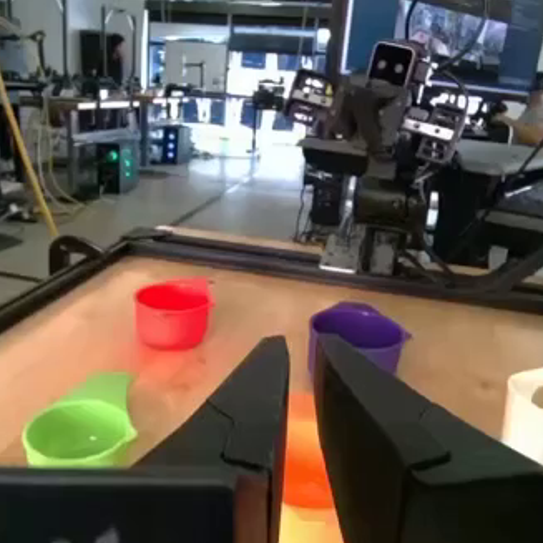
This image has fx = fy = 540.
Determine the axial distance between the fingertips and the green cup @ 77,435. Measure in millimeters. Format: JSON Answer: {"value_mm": 214}
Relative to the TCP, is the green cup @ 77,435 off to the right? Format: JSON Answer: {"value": false}
